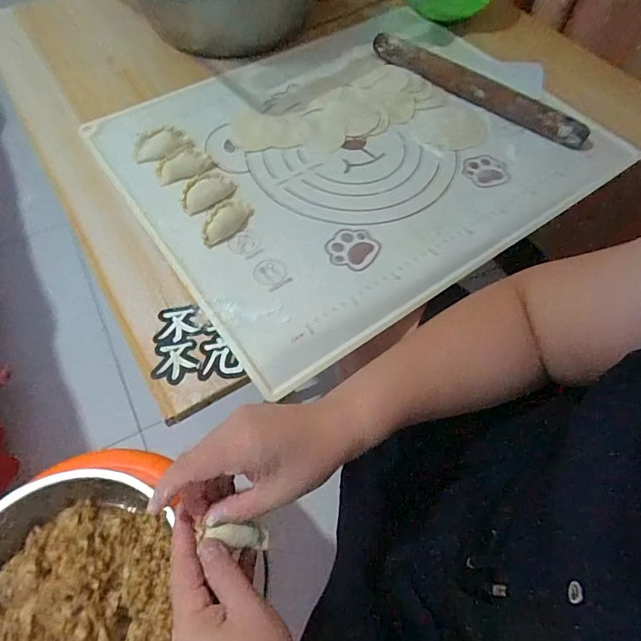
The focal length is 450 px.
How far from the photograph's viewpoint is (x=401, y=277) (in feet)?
1.360

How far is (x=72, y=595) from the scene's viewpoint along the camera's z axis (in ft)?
1.412

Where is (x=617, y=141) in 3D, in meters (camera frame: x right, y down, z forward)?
(0.329, -0.199, 0.503)

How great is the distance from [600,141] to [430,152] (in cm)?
18.9

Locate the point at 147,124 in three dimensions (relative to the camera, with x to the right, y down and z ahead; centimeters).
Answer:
(-20.0, -22.7, 52.4)

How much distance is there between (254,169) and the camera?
484 mm

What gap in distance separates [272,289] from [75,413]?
69.8cm

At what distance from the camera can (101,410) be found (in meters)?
0.913

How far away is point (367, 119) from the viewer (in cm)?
52.4

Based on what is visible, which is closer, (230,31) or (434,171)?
(434,171)

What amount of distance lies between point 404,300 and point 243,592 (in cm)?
25.6

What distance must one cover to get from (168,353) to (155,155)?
0.236 m

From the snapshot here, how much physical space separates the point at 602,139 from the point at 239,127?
1.333ft

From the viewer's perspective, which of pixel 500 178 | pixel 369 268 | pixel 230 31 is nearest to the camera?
pixel 369 268

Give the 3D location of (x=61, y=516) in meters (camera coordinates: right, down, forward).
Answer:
(-0.275, 0.208, 0.481)

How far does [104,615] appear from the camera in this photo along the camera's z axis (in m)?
0.441

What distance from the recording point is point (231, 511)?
0.309 m

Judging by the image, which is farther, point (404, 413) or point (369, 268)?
point (369, 268)

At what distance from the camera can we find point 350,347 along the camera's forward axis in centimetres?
38.7

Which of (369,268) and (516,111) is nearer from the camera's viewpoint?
(369,268)

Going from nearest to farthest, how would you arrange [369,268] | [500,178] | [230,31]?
[369,268] < [500,178] < [230,31]

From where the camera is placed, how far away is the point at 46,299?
1.035 meters

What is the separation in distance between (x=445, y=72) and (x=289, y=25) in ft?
0.800
